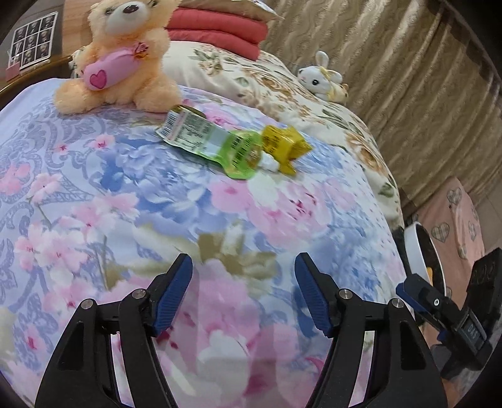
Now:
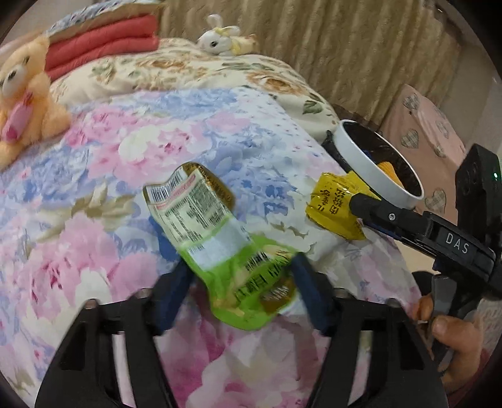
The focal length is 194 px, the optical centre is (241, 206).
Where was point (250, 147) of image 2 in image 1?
[362, 236]
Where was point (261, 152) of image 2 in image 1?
[365, 242]
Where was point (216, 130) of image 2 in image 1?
[334, 202]
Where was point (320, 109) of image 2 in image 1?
[392, 194]
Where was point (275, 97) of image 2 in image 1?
[364, 171]
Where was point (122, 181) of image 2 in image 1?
[260, 232]
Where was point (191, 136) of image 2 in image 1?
[317, 201]
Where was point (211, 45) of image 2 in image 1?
[312, 82]
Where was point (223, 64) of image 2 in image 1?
[323, 111]
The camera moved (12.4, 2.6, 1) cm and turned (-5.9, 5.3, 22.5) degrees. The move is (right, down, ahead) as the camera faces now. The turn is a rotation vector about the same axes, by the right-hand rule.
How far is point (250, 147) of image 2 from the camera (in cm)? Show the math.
Same point in image 1: (362, 236)
Lens distortion: too large to triangulate
Depth ≈ 22.1 cm
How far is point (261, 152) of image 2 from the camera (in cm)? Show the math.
Same point in image 1: (365, 242)
Lens distortion: too large to triangulate
Depth ≈ 23.0 cm
